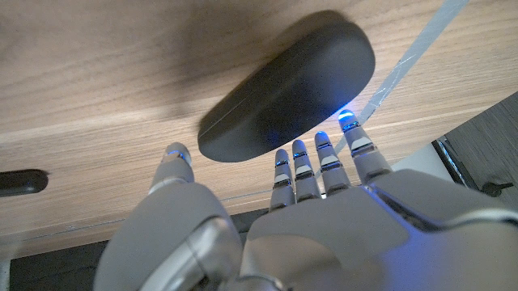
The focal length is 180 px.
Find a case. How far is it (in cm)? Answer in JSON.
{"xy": [292, 85], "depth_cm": 11.8}
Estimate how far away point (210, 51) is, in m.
0.114
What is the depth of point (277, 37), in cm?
11.5
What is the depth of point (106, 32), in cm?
9.6
